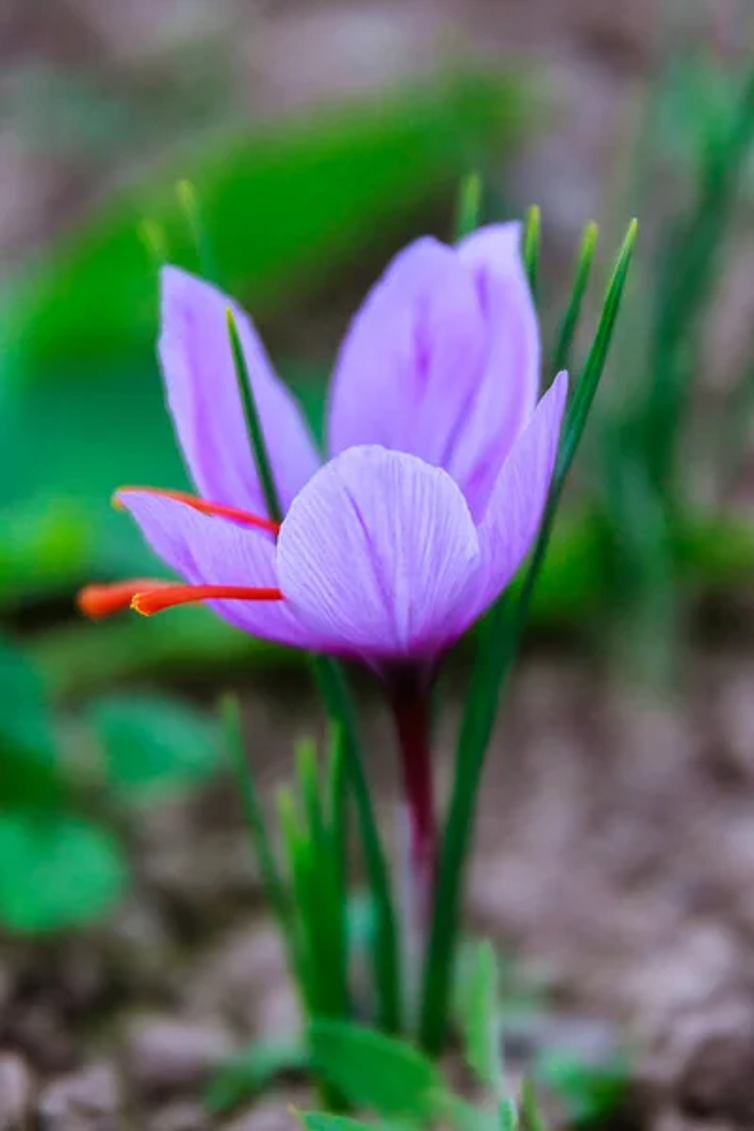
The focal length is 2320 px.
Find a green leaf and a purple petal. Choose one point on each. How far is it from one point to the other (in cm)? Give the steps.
Green leaf: pixel (489, 687), depth: about 26.1 cm
Purple petal: pixel (443, 360), depth: about 26.2 cm
Difference across the image: about 3.7 cm
Depth difference = 26.2 - 26.1 = 0.1 cm
Total distance = sqrt(difference across the image^2 + depth difference^2) = sqrt(3.7^2 + 0.1^2) = 3.7 cm
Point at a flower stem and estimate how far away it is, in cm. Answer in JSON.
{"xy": [417, 783], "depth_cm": 26.6}
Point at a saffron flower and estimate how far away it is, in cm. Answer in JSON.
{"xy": [383, 466], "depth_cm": 23.0}
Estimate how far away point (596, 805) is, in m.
0.35
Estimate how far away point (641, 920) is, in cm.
32.7
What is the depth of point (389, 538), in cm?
23.5
